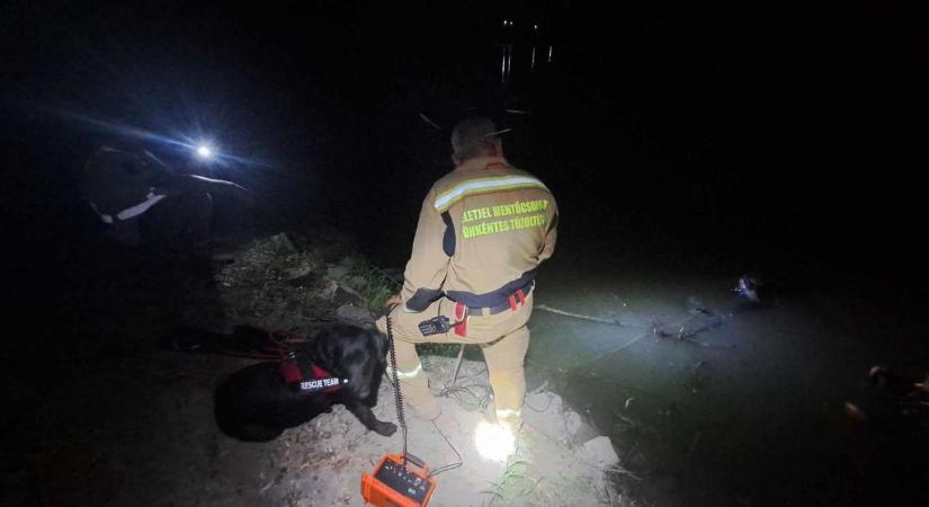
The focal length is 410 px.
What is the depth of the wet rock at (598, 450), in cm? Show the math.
Opposite edges: (594, 437), (609, 468)
Physical span ≈ 29.9 cm
Span in pixels = sqrt((609 - 594)^2 + (468 - 437)^2) = 34 px
Distance = focal length * physical span / span in pixels = 410 * 29.9 / 34 = 360.6 cm
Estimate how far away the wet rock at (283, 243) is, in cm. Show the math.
Opposite edges: (281, 232), (291, 253)
Physical span ≈ 32.5 cm
Span in pixels = sqrt((291 - 281)^2 + (253 - 232)^2) = 23 px
Distance = focal length * physical span / span in pixels = 410 * 32.5 / 23 = 579.3 cm
